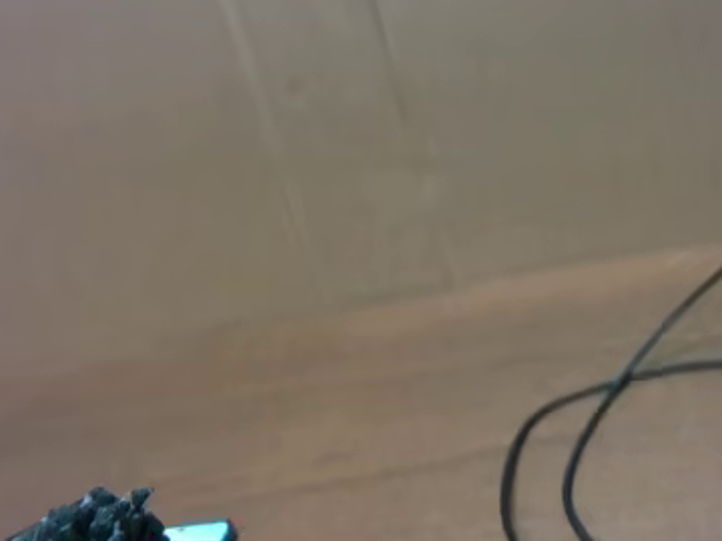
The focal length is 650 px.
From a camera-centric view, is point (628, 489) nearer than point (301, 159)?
Yes

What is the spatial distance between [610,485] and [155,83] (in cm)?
56.5

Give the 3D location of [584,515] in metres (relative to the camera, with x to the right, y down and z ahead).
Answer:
(0.117, 0.129, 0.325)

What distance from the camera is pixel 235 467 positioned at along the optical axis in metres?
0.49

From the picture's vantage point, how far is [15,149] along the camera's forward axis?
30.22 inches

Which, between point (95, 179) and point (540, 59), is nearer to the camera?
point (540, 59)

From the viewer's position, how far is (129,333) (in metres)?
0.83

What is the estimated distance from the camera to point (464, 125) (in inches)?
23.46

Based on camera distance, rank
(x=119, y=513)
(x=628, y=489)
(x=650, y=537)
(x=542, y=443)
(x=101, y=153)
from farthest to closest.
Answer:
(x=101, y=153) > (x=542, y=443) > (x=628, y=489) > (x=650, y=537) > (x=119, y=513)

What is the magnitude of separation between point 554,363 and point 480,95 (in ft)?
0.84

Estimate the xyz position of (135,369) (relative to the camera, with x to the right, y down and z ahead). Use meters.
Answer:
(-0.236, 0.107, 0.736)

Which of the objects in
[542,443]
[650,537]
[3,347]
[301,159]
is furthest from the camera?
[3,347]

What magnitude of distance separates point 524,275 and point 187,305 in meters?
0.39

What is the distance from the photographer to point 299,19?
0.61m

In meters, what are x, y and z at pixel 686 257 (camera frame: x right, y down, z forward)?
(0.289, -0.012, 0.542)

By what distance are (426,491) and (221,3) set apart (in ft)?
1.55

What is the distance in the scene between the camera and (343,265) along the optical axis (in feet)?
2.28

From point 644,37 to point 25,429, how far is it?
0.68 m

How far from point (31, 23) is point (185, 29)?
16.5 cm

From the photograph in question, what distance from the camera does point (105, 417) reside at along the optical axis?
646 millimetres

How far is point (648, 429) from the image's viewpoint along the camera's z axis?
0.36m

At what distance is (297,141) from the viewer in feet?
2.15

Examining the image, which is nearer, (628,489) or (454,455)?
(628,489)
